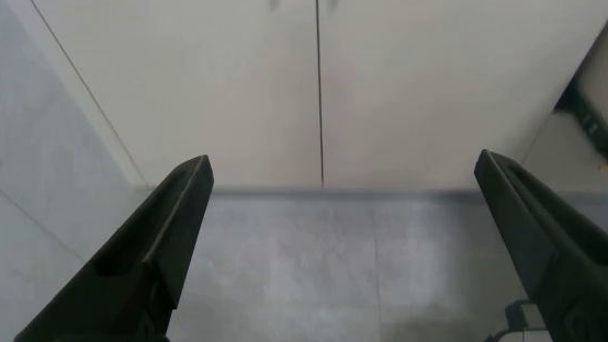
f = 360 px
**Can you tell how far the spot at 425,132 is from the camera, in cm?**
About 65.0 cm

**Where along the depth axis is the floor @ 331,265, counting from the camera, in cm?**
About 76.0 cm

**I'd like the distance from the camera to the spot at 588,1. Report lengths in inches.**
About 18.2 in

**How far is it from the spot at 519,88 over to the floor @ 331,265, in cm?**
About 48.4 cm

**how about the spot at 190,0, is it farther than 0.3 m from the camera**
Yes

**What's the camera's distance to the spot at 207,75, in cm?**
About 57.8 cm

